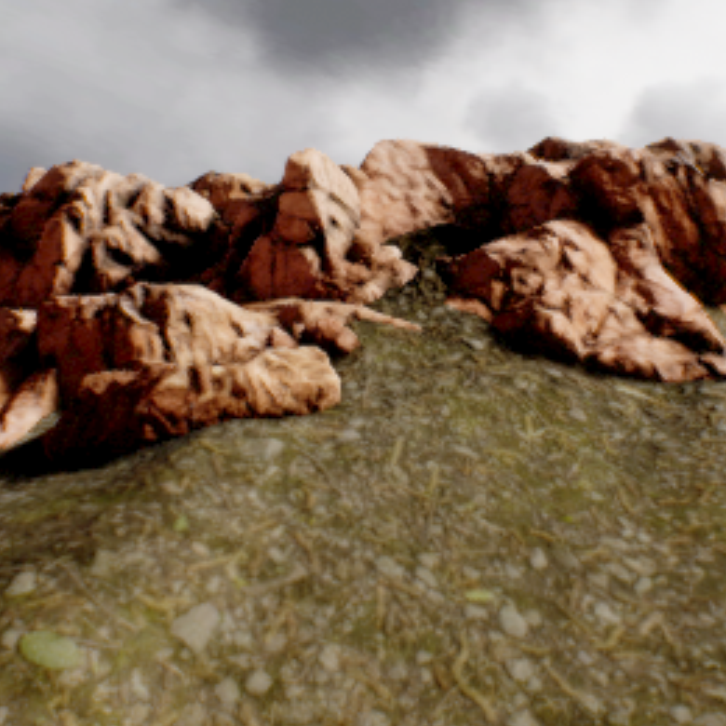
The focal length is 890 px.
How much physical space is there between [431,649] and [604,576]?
6889 millimetres

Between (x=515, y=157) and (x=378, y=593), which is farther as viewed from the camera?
(x=515, y=157)

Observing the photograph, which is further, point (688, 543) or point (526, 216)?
point (526, 216)

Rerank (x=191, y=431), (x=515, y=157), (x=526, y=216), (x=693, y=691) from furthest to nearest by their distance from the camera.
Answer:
(x=515, y=157), (x=526, y=216), (x=191, y=431), (x=693, y=691)

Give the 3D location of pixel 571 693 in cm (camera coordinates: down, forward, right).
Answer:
(841, 2472, 551)

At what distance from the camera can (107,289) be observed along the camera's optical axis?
175 ft

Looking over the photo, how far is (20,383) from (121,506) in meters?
17.4

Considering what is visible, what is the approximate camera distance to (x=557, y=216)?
52.3 meters

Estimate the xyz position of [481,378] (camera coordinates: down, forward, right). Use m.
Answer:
(0.51, 41.33, 5.51)

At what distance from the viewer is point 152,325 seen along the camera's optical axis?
43.1 m

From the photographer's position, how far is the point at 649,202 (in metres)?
51.2

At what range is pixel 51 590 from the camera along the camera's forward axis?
25.1m

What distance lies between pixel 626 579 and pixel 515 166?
34134 mm

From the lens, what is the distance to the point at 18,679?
884 inches

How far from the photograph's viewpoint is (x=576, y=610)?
91.7 feet

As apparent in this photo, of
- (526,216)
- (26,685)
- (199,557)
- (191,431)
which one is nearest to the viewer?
(26,685)

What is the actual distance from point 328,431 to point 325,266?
16.7 meters

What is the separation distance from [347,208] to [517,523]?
26.7 metres

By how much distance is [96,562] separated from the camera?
2635 cm

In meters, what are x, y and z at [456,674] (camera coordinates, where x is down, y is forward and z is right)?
(8.00, 25.20, 2.56)

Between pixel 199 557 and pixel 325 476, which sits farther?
pixel 325 476

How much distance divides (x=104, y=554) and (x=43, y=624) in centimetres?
295

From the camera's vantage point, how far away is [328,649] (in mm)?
25472
